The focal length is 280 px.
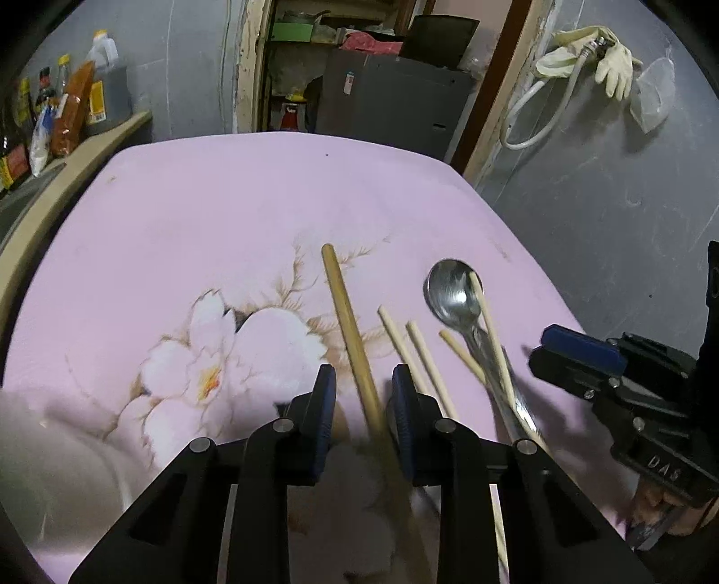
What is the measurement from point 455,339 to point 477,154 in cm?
83.9

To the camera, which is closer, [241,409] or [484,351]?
[241,409]

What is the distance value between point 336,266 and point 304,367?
6.9cm

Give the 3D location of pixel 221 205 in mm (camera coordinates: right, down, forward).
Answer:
(-107, -75, 183)

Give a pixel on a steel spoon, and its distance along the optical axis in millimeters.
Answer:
(452, 292), 166 millimeters

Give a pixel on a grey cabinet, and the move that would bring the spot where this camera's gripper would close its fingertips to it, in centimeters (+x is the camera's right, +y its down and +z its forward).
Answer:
[396, 103], offset (13.5, -80.0, 72.4)

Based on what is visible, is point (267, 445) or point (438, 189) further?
point (438, 189)

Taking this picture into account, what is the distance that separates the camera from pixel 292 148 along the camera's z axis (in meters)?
0.253

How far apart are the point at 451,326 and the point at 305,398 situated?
0.341 ft

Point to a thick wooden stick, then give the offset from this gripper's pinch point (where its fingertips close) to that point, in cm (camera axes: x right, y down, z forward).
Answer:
[346,315], offset (-0.8, -2.8, 2.1)

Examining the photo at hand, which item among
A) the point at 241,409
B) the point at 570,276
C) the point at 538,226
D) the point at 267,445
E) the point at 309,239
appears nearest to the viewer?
the point at 267,445

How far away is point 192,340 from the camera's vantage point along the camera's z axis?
12.1 cm

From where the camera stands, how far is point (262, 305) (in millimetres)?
142

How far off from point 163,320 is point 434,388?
0.152 meters

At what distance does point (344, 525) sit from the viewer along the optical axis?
0.288ft

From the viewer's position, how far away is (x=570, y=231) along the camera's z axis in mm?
600

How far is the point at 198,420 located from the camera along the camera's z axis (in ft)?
0.327

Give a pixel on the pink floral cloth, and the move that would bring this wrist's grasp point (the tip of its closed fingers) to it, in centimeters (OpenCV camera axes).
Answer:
[202,216], offset (-11.7, -9.9, 4.2)

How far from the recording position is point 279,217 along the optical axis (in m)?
0.186

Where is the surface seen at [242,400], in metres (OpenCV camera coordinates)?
(-0.053, 0.044, 0.111)

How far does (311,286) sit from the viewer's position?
15.8cm
